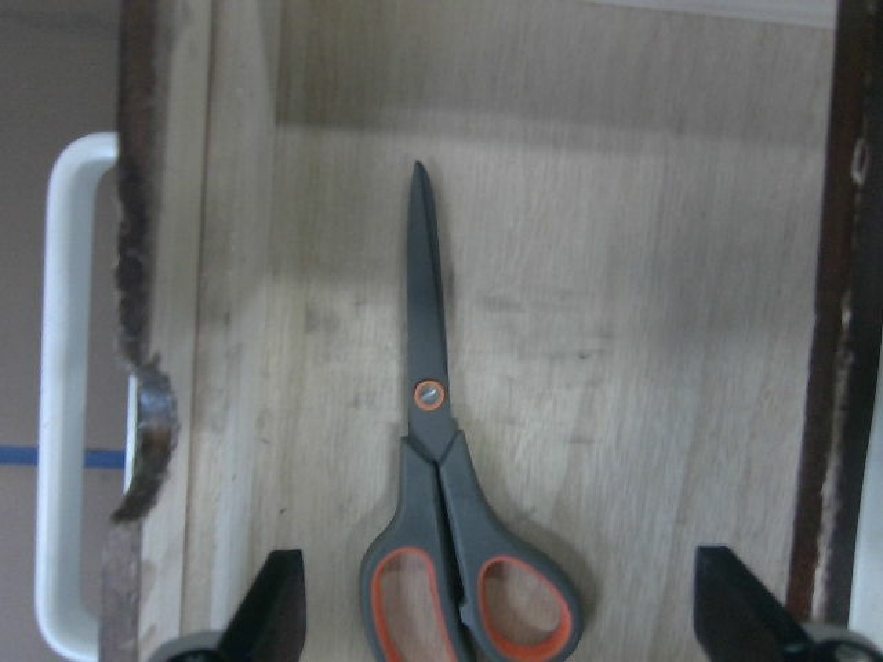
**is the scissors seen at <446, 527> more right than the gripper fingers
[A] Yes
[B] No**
B

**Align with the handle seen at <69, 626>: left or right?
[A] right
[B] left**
B

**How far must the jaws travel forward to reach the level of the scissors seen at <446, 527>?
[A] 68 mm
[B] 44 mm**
A

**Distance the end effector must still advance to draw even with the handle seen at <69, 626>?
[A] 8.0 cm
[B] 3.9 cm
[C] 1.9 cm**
B

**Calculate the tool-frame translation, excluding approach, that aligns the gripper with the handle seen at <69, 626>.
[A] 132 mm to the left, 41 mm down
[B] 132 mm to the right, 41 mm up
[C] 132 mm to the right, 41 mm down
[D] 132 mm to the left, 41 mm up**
A

